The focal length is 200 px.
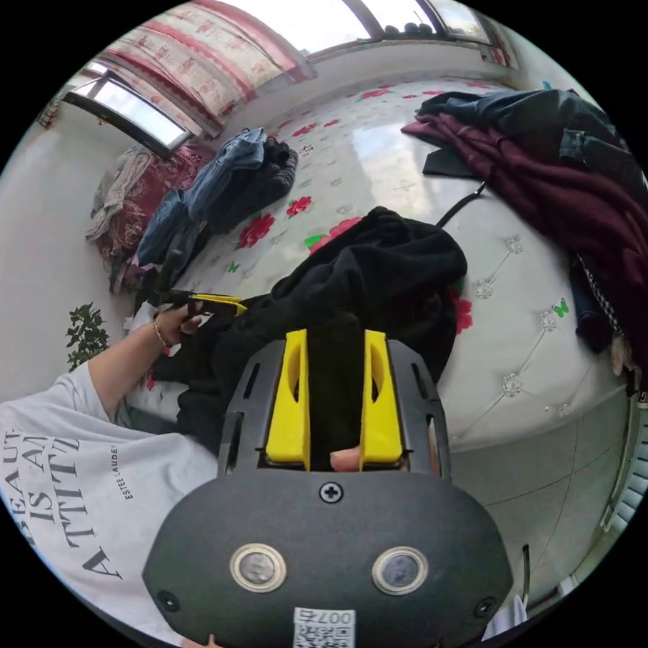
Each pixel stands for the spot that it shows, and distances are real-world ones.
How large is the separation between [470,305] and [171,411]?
0.890 metres

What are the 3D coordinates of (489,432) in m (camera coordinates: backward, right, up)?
(-0.206, 0.241, -0.152)

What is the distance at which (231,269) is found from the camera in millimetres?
599

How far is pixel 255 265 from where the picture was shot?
0.540m

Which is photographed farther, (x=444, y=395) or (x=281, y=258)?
(x=281, y=258)

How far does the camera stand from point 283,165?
0.592 metres

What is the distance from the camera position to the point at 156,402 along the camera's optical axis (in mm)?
625

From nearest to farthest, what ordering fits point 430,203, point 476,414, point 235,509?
point 235,509 → point 476,414 → point 430,203

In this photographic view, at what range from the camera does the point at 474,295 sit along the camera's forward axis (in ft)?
0.892

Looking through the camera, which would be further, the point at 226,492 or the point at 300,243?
the point at 300,243

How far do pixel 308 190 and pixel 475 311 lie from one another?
0.572 meters

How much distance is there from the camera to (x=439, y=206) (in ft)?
1.144

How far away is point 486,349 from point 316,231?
1.433ft

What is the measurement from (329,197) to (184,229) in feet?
2.089

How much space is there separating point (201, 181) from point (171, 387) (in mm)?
782

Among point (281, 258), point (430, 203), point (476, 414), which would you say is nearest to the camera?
point (476, 414)

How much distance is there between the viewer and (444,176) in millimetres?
365

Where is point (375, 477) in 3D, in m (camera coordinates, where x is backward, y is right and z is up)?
(-0.045, 0.015, -0.042)

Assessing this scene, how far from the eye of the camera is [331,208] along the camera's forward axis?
48.3 cm

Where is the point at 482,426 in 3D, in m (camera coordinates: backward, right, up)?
(-0.212, 0.230, -0.143)

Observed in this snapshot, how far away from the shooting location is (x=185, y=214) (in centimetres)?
64.1

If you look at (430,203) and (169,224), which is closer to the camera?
(430,203)

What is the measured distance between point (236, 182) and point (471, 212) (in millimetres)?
690
